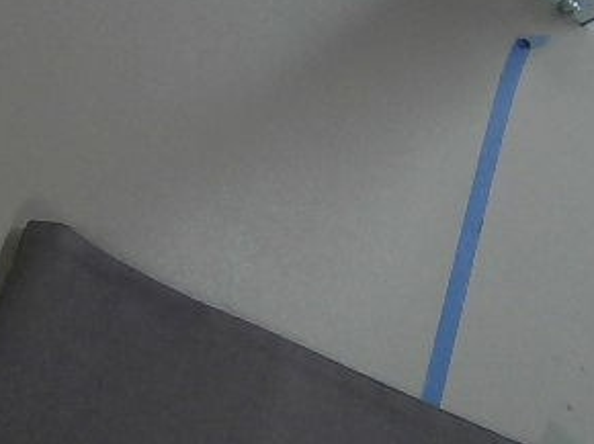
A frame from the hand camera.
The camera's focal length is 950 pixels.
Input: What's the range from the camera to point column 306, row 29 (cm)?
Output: 40.2
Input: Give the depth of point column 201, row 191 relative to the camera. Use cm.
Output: 35.2
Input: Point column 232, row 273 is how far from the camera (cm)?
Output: 35.1
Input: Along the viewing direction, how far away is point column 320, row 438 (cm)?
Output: 35.5
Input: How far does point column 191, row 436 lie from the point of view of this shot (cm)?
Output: 32.4
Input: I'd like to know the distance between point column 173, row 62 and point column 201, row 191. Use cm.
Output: 5.1
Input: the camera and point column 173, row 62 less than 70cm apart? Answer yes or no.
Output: yes
